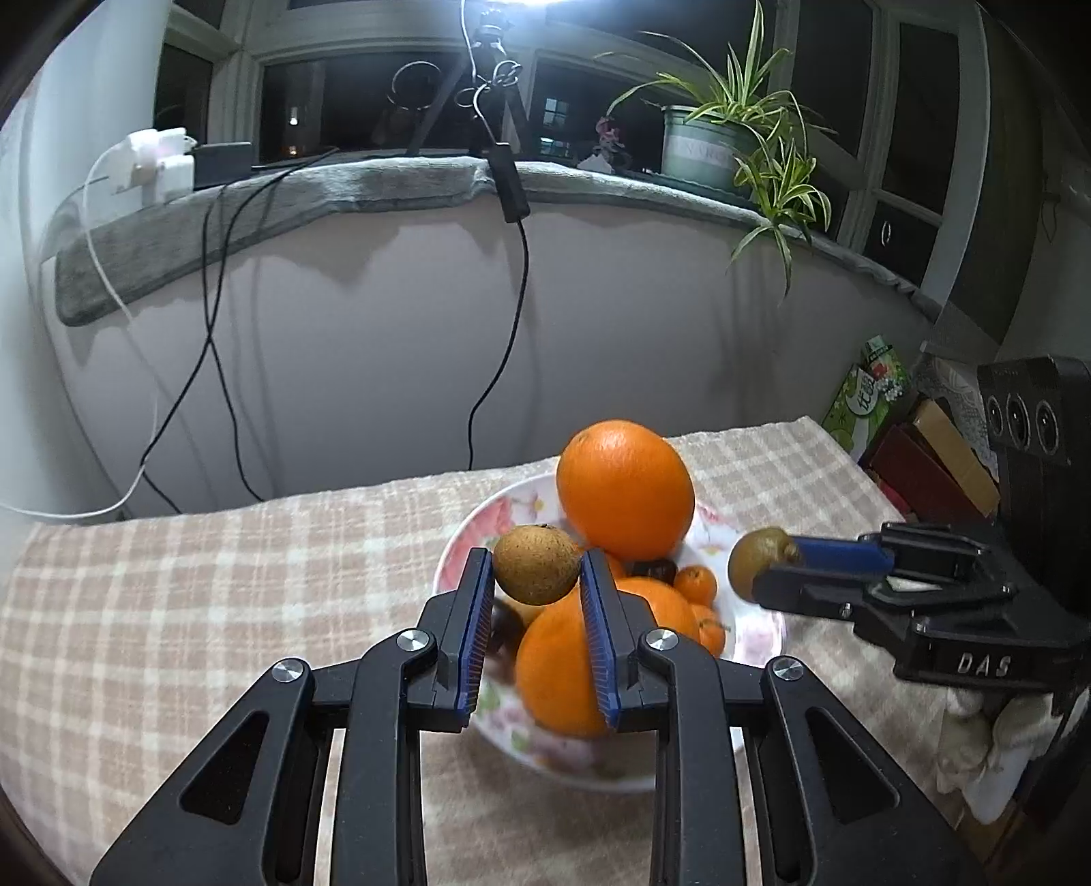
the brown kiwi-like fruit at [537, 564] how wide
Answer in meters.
About 0.024 meters.
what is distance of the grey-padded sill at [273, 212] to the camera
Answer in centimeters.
About 24.0 centimeters.
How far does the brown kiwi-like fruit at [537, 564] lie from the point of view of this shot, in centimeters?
About 10.8 centimeters.
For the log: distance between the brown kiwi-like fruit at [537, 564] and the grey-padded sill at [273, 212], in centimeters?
About 32.9 centimeters.
